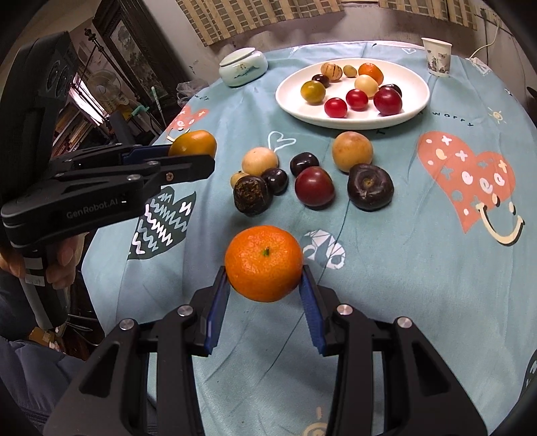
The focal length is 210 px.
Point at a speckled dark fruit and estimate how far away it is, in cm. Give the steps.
Pixel: (252, 196)
Edges: (241, 178), (261, 213)
Span in pixels = sqrt((261 - 241)^2 + (213 - 178)^2) = 40 px
True span ≈ 4.4 cm
Depth = focal length * true span / span in pixels = 210 * 4.4 / 40 = 23.1 cm
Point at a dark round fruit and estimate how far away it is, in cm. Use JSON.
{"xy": [370, 186], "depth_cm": 17.0}
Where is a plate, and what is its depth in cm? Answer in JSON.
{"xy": [416, 94], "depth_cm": 20.8}
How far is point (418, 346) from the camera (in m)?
0.049
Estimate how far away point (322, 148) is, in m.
0.241
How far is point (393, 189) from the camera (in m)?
0.165
